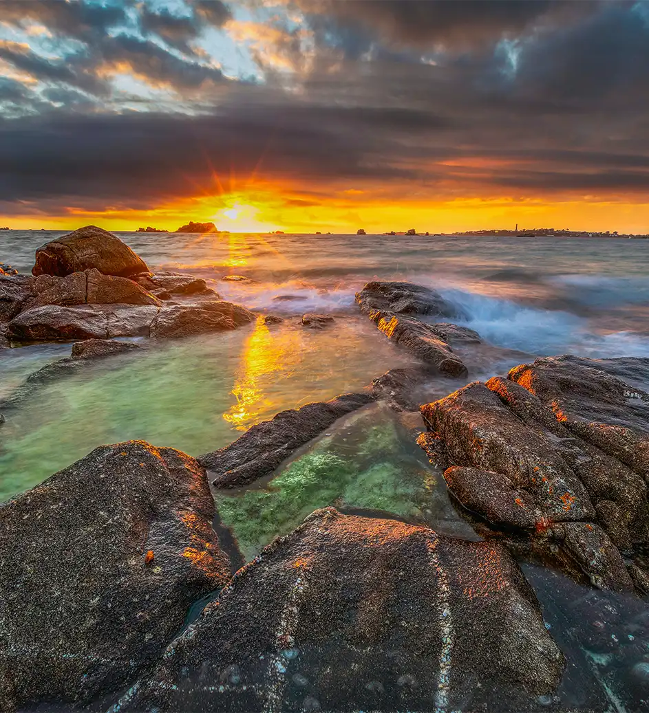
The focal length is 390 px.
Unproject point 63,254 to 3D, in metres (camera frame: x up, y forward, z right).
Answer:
(3.58, 13.55, -9.10)

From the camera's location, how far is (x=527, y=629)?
2320mm

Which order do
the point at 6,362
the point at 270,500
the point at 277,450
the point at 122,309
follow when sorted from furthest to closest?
the point at 122,309 > the point at 6,362 > the point at 277,450 > the point at 270,500

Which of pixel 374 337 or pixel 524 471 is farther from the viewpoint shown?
pixel 374 337

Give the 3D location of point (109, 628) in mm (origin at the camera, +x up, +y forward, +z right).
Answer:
(-1618, 2312, -1278)

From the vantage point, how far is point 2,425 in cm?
526

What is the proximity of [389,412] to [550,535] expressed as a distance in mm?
2739

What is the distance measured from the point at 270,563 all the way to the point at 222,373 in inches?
207

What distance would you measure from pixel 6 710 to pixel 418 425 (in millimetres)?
4402

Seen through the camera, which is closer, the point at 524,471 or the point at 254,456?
the point at 524,471

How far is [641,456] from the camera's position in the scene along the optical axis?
11.7 feet

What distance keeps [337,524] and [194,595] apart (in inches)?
43.7

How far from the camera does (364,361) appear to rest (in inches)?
323

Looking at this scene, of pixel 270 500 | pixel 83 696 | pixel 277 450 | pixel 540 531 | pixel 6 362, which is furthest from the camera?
pixel 6 362

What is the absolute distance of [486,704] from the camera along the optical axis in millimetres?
2053

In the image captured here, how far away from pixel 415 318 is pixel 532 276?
15117 millimetres

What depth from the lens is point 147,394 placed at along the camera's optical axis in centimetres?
644

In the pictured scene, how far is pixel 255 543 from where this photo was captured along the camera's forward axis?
3.32m

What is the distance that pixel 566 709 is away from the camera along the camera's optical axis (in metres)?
2.10

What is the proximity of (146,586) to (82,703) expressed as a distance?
591mm

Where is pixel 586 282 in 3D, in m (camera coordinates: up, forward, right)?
(3.83, 20.03, 13.48)

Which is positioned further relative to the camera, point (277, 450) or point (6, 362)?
point (6, 362)

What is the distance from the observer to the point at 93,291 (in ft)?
38.6
